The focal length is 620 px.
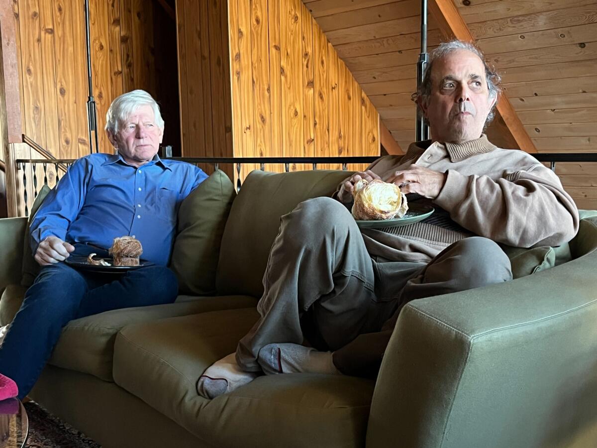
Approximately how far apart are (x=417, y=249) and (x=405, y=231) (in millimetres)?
79

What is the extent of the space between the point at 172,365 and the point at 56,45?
14.3ft

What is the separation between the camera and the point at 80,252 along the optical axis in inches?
87.6

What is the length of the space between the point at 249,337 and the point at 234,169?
3218 millimetres

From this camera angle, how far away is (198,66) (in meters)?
4.60

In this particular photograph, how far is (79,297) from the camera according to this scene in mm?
1928

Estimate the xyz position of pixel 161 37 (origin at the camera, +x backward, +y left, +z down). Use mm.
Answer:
(-5840, 1278, -1748)

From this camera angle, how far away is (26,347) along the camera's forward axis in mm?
1732

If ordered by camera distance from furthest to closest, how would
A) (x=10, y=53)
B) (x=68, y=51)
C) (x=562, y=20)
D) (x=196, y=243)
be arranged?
(x=68, y=51)
(x=10, y=53)
(x=562, y=20)
(x=196, y=243)

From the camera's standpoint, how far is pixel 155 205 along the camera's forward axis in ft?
7.62

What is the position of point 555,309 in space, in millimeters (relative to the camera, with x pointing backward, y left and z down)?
(-1041, -430, 142)

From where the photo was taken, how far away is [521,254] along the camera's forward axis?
1.44 m

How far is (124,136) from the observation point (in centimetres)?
239

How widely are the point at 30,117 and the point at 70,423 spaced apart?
368cm

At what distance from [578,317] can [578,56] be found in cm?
311

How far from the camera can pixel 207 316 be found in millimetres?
1803

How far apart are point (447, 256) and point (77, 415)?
1256 millimetres

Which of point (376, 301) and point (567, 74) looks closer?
point (376, 301)

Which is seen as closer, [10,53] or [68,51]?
[10,53]

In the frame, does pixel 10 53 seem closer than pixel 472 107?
No

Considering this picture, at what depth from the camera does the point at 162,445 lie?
1.56 meters

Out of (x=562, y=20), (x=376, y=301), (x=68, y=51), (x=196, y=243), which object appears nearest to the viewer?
(x=376, y=301)

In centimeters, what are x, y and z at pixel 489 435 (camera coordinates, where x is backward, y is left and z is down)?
(-102, -31, 34)
